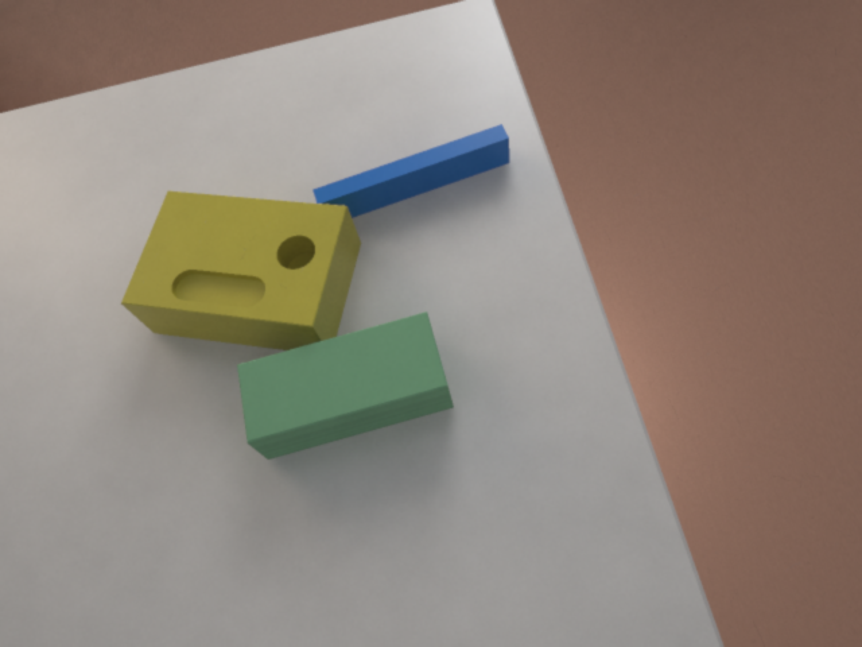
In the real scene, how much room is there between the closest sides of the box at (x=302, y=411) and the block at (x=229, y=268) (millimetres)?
5

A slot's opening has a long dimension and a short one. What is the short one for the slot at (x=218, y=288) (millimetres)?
17

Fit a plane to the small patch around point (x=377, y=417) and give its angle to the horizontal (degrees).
90

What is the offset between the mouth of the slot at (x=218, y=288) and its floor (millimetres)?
4

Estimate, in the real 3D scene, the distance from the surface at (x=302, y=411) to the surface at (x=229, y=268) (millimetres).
83

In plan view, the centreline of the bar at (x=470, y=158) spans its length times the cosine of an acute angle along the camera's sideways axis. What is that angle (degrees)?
19

